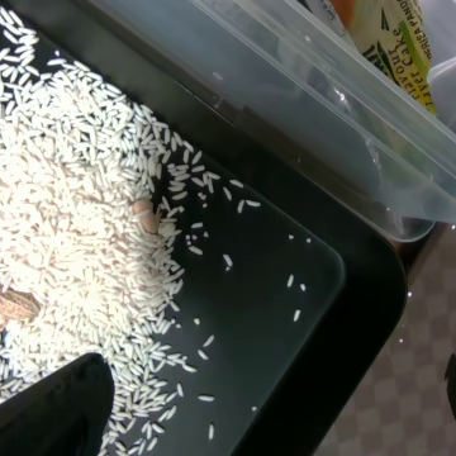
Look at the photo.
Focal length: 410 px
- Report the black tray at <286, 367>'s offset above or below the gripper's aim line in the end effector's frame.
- 7.9 centimetres down
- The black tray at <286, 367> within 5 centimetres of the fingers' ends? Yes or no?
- no
